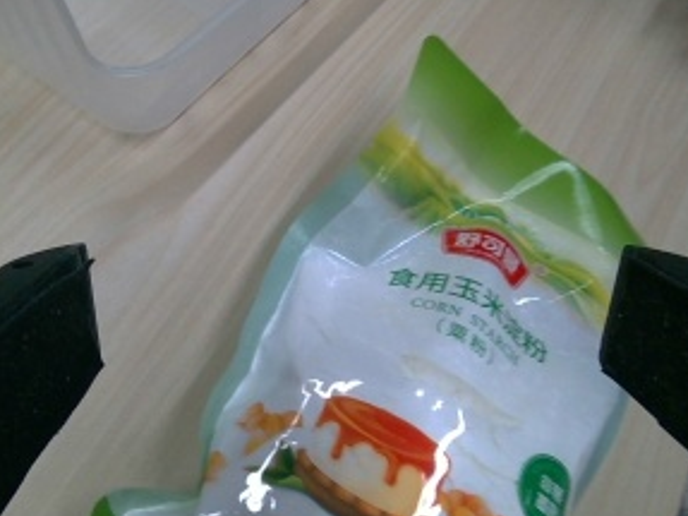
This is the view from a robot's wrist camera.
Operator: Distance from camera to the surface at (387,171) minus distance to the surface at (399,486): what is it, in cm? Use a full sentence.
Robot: Compared with the surface at (399,486), the surface at (387,171) is farther from the lens by 4.8 cm.
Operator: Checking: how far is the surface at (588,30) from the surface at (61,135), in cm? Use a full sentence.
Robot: The Euclidean distance from the surface at (588,30) to the surface at (61,135) measures 30.6 cm.
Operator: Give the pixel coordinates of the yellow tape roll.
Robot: I don't see a yellow tape roll.
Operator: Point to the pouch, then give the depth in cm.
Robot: (425,370), 16.9 cm
